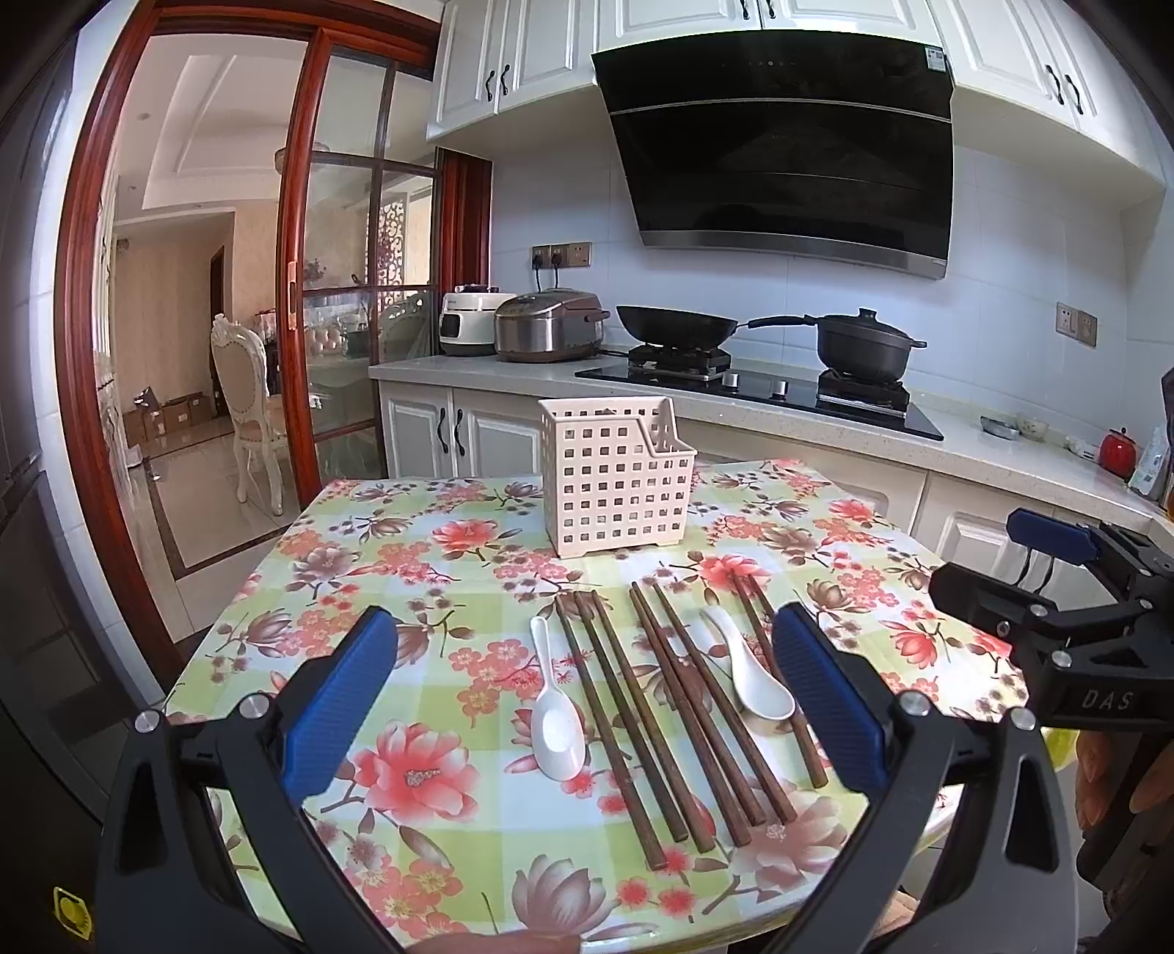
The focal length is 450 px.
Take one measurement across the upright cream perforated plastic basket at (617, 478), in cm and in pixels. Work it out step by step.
Actual size ≈ 16.4 cm
Edge pixels: (615, 398), (622, 548)
Size in the image = √((622 - 615)² + (548 - 398)²) = 150 px
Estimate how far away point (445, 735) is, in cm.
25.0
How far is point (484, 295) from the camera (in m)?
1.416
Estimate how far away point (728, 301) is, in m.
1.262
